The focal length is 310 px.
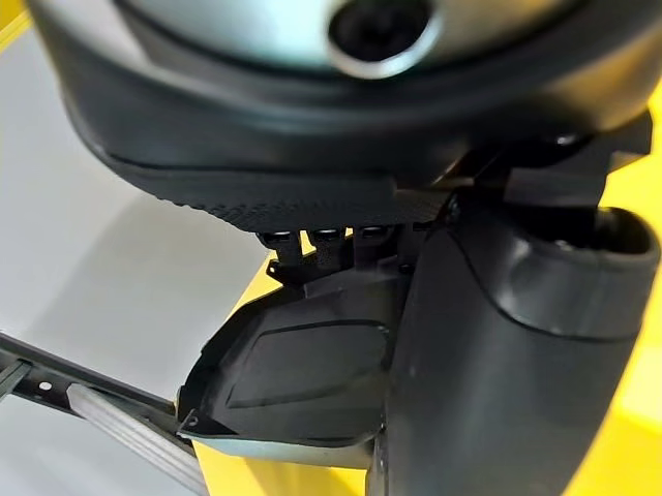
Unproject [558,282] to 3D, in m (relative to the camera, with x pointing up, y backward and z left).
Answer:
(-0.003, -0.046, -0.031)

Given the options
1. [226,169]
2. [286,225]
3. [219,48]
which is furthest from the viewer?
[286,225]

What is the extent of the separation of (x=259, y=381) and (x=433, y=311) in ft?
0.273

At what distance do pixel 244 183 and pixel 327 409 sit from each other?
0.081 metres

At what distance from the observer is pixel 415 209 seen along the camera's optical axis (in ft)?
0.251

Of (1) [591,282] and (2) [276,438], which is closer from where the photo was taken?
(1) [591,282]

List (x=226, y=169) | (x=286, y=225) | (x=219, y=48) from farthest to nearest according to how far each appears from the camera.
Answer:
(x=286, y=225), (x=226, y=169), (x=219, y=48)

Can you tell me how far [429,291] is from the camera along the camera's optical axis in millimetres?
65

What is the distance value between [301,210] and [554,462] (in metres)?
0.077

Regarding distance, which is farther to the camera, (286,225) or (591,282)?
(286,225)

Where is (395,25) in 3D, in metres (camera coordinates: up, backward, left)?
(0.030, -0.040, -0.006)

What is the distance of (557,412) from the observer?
57 mm

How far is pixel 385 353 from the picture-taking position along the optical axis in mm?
99

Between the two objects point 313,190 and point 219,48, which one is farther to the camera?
point 313,190

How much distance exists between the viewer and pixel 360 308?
11.0cm

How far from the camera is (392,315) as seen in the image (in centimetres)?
10.4

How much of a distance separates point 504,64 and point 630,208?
269 mm

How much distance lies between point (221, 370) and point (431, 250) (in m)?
0.105

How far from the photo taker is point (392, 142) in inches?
2.11

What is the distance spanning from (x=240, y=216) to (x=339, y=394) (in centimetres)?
6.6

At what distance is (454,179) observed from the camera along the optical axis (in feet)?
0.209

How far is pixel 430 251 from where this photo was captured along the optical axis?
6.6cm

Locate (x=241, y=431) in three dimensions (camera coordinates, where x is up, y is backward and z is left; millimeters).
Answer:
(-64, -118, 39)
